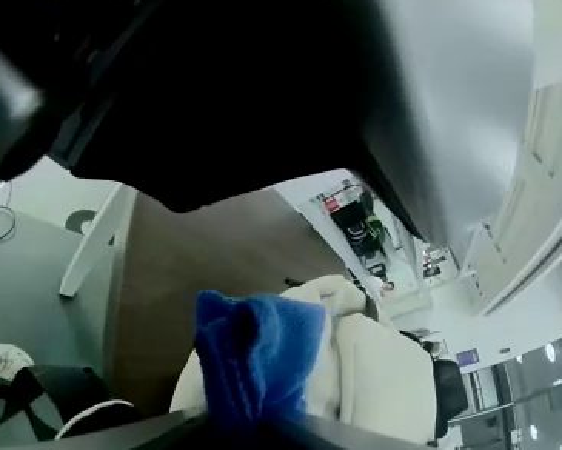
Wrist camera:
[request] Depth to the point at (362, 308), please. I need it in centimeters.
[reply] 19.5 centimeters
[request] The point at (242, 259) is how far from the camera in centimeters?
[reply] 31.0 centimeters
[request] What is the distance between the camera and the point at (370, 210) in centimeters?
[reply] 141.7 centimeters
[request] How far apart, point to point, are the point at (379, 231) and the point at (242, 259) in centimeters?
[reply] 140.1 centimeters
[request] Q: distance between the point at (222, 250) and the point at (362, 308) in centimeters?
[reply] 17.4 centimeters
